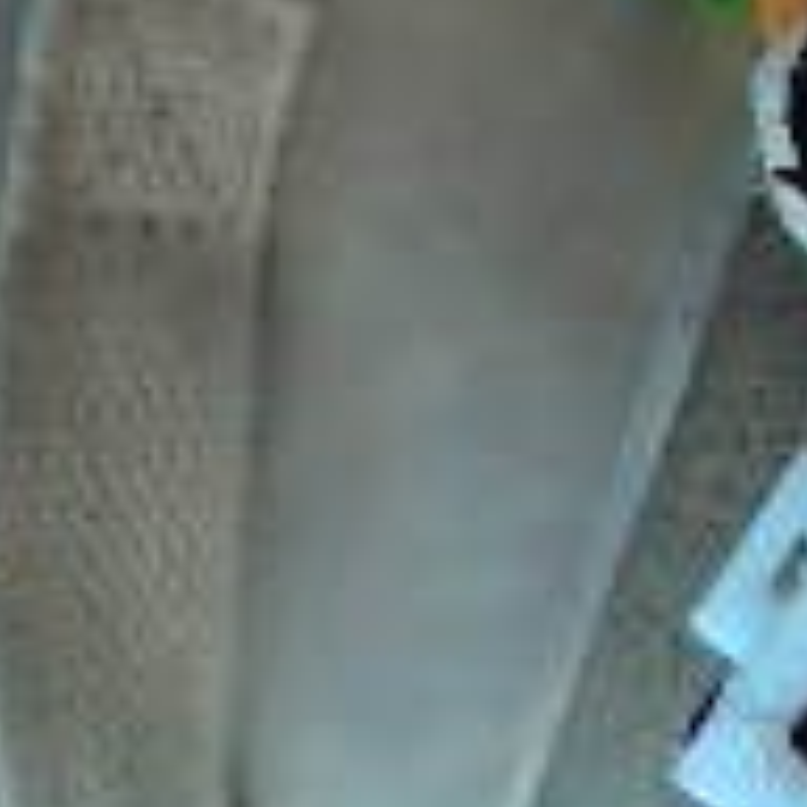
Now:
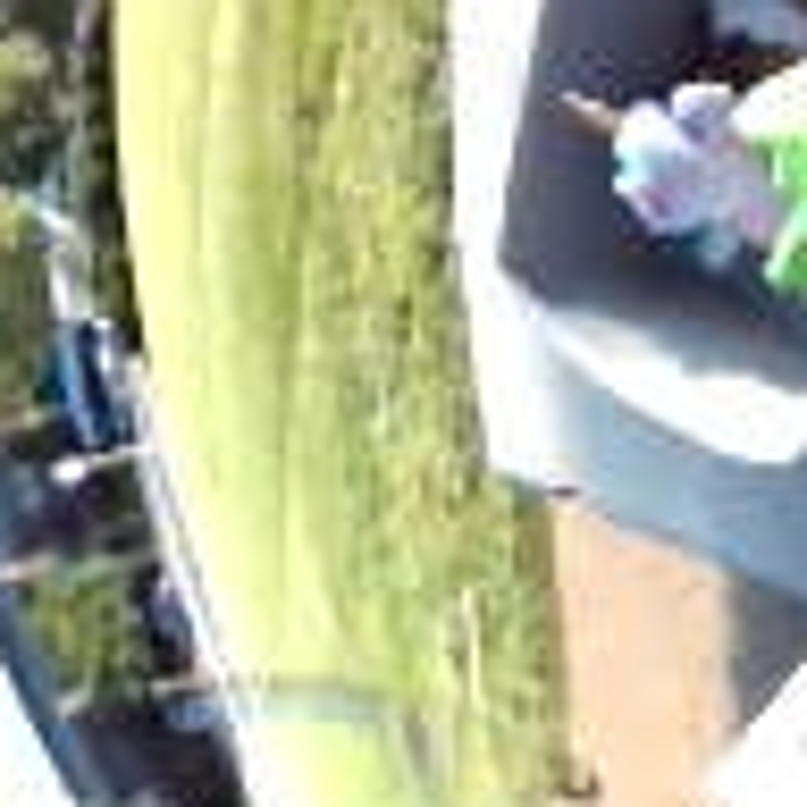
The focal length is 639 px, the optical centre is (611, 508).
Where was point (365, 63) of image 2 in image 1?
hidden
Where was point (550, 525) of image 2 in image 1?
hidden
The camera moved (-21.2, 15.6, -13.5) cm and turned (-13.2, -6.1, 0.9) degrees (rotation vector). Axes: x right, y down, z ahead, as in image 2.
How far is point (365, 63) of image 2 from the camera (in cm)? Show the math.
Same point in image 1: hidden, so can't triangulate
Estimated depth ~ 165.5 cm
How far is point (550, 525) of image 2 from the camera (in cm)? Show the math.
Same point in image 1: hidden, so can't triangulate
Estimated depth ~ 169.8 cm
